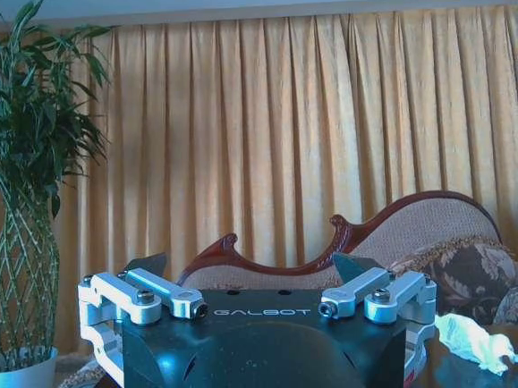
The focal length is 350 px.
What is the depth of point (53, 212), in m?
1.946
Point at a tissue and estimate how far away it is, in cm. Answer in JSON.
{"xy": [462, 336], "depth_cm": 50.3}
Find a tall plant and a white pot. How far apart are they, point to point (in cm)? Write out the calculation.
Tall plant: pixel (28, 135), depth ≈ 168.1 cm
White pot: pixel (39, 375), depth ≈ 163.4 cm
Offset in the image plane ≈ 113.0 cm
Depth offset = 168.1 - 163.4 = 4.7 cm
Straight-line distance = √(offset in the image plane² + depth offset²) = √(113.0² + 4.7²) = 113.1 cm
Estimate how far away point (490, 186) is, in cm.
232.1
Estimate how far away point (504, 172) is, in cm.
234.5
